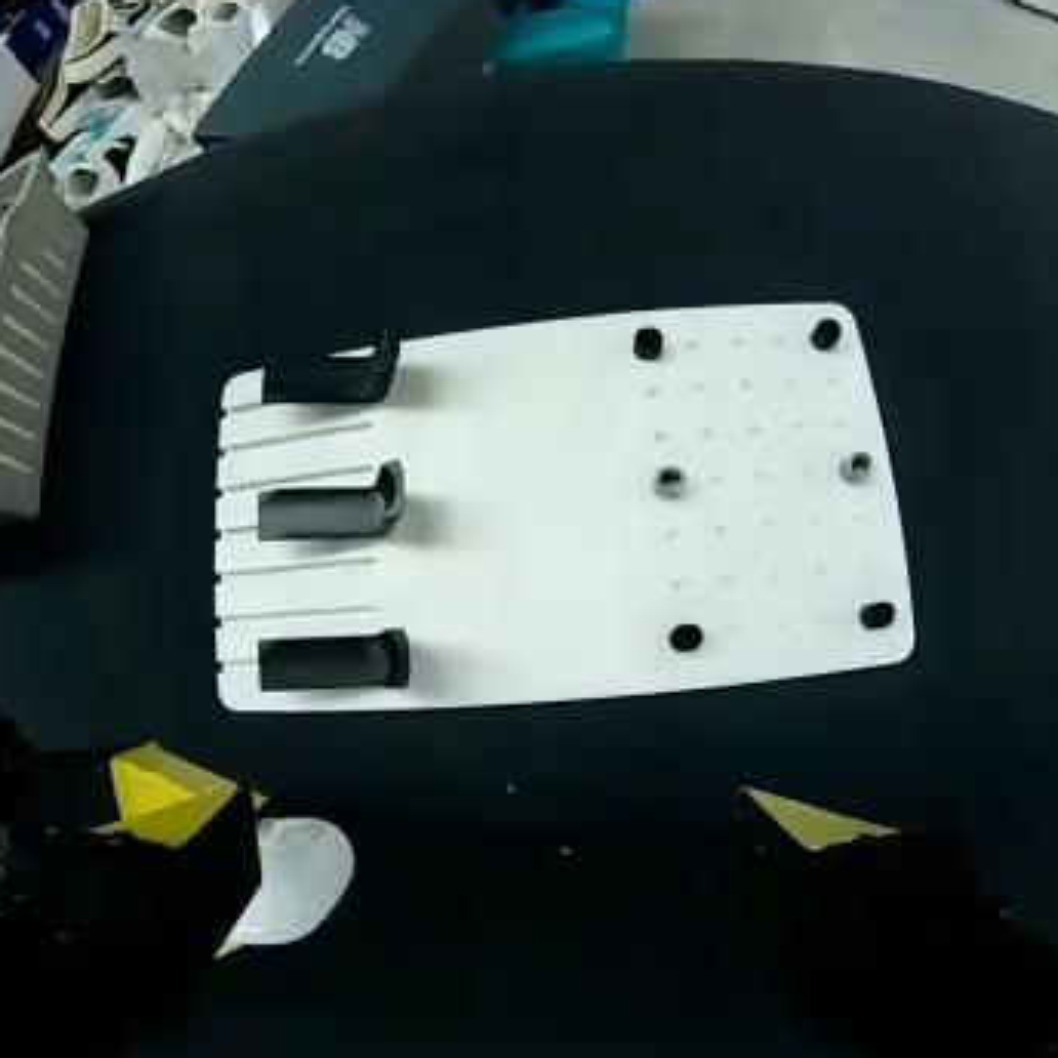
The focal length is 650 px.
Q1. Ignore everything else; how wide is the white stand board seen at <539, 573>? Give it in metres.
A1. Roughly 0.157 m.

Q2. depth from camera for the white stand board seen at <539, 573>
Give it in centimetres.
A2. The camera is 25.4 cm from the white stand board seen at <539, 573>.

